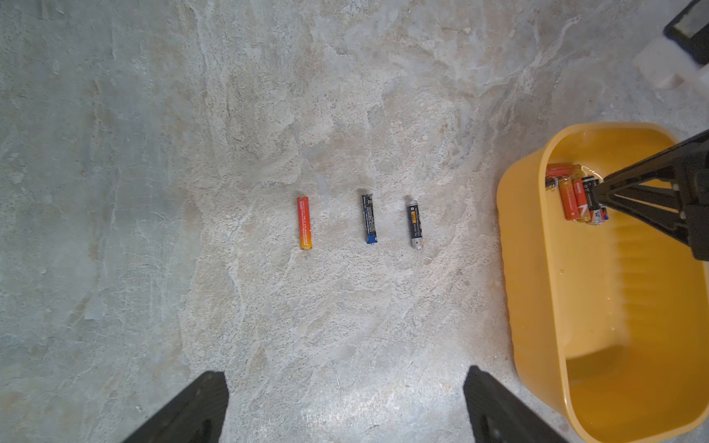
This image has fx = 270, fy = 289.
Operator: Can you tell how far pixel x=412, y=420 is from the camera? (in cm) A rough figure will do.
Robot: Roughly 24 cm.
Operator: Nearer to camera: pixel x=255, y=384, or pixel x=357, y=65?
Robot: Pixel x=255, y=384 is nearer.
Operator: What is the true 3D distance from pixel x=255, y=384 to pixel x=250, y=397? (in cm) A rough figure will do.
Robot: Close to 1 cm.
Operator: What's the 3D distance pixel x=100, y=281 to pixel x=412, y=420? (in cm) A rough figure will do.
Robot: I'd say 28 cm.
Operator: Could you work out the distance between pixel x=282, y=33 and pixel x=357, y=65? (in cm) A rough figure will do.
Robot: About 7 cm, straight-line.
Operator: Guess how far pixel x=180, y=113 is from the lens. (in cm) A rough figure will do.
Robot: Around 22 cm.
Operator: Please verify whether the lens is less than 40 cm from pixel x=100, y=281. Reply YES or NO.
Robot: YES.
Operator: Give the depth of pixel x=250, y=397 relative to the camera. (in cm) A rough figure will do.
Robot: About 22 cm.
